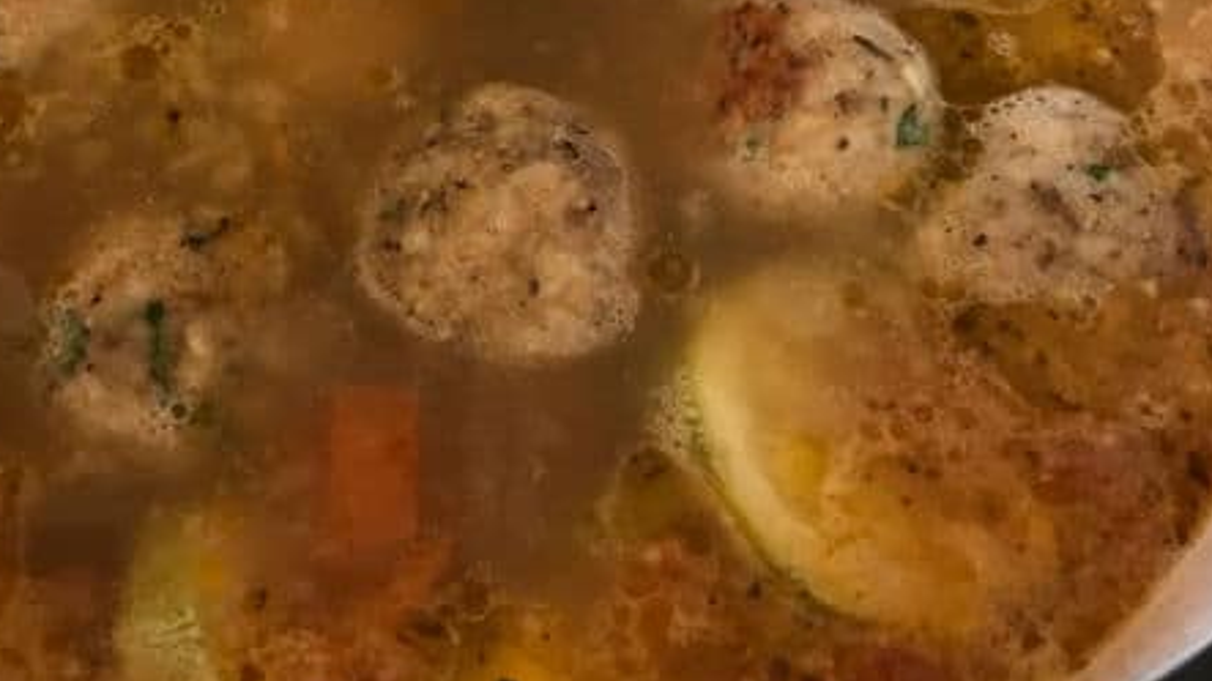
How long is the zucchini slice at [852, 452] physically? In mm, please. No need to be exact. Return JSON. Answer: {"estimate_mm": 57}
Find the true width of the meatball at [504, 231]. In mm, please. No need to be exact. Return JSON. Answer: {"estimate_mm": 38}
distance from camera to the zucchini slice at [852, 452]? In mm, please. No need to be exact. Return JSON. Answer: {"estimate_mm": 434}
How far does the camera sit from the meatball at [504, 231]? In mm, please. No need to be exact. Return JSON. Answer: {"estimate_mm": 441}
